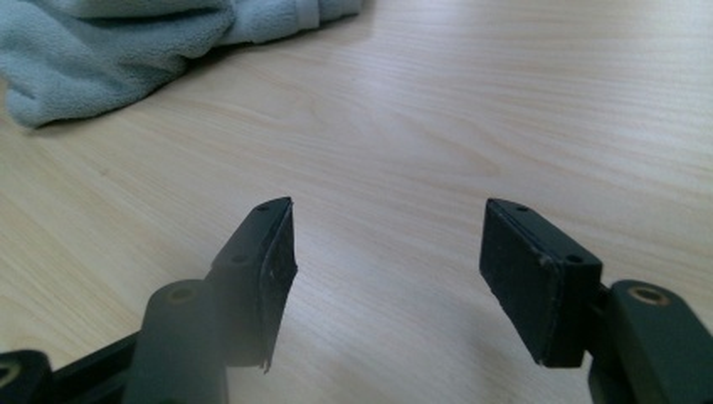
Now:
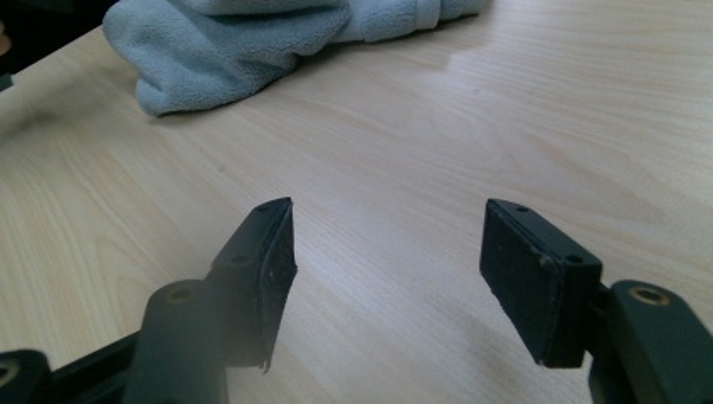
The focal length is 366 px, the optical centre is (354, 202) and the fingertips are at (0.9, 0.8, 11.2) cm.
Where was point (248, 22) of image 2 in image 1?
[126, 25]
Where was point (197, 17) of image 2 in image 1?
[69, 21]
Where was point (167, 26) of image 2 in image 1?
[36, 31]
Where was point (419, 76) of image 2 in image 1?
[303, 71]
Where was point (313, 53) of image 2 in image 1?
[201, 55]
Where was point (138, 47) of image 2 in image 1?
[4, 54]
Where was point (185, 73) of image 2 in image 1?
[62, 79]
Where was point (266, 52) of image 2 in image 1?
[148, 54]
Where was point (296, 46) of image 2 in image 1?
[180, 47]
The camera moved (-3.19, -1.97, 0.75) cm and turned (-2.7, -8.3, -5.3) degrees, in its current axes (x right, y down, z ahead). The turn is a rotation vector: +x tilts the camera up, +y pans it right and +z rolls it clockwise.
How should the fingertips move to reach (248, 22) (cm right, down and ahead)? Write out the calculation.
Same point in image 1: (126, 25)
Lens distortion: small
Without the rotation = (126, 25) rotated by (2.7, 8.3, 5.3) degrees = (206, 0)
Parallax in x = 206 - 248 = -42 px
Pixels from centre = 206 - 354 = -148 px
Depth = (focal length * move right - pixels from centre * move ahead) / parallax = (366 * (-3.19) - (-148) * 0.75) / (-42) = (-1167.54 - (-111)) / (-42) = -1056.54 / (-42) = 25.2 cm
Right of the camera = (x - centre x) * depth / focal length = (248 - 354) * 25.2 / 366 = -7.3 cm
Down from the camera = (y - centre y) * depth / focal length = (22 - 202) * 25.2 / 366 = -12.4 cm
From the fingertips = (right, down, depth) - fingertips = (-7.3, -12.4, 25.2) - (0.9, 0.8, 11.2) = (-8.2, -13.2, 14.0) cm
Between the fingers? no
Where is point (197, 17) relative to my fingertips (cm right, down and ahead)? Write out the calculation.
Same point in image 1: (69, 21)
Lens distortion: small
Without the rotation = (69, 21) rotated by (2.7, 8.3, 5.3) degrees = (157, -5)
Parallax in x = 157 - 197 = -40 px
Pixels from centre = 157 - 354 = -197 px
Depth = (focal length * move right - pixels from centre * move ahead) / parallax = (366 * (-3.19) - (-197) * 0.75) / (-40) = (-1167.54 - (-147.75)) / (-40) = -1019.79 / (-40) = 25.5 cm
Right of the camera ≈ -11.1 cm
Down from the camera ≈ -13.0 cm
From the fingertips = (right, down, depth) - fingertips = (-11.1, -13.0, 25.5) - (0.9, 0.8, 11.2) = (-12.0, -13.8, 14.3) cm
Between the fingers? no
